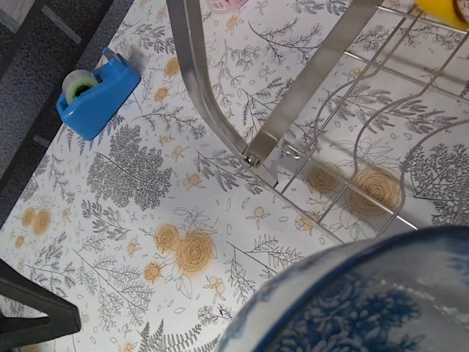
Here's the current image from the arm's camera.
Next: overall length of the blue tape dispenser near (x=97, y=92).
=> It comes to about 114mm.
